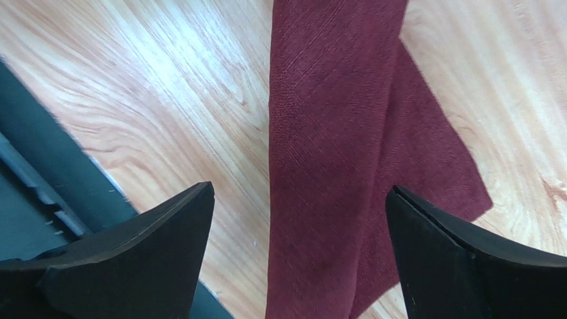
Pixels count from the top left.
### Compute the depth of the black rail near column 13, row 179 in camera coordinates. I need it in meters. Just the number.
0.182

### Could you estimate how far the spot at column 174, row 104 is from the camera in meters? Just the number.
0.176

### I want to know how far the spot at column 480, row 52 is from the camera. I need it in meters. Just the number.
0.178

### From where this photo was taken, how far away is the spot at column 211, row 276 in meters? Just the number.
0.199

### Judging from the image, how far is the black rail near column 13, row 179 from the spot at column 426, row 95 in meters? Just the number.
0.223

### How far is the spot at column 348, row 118 from where the picture was taken in meters? Just the number.
0.175

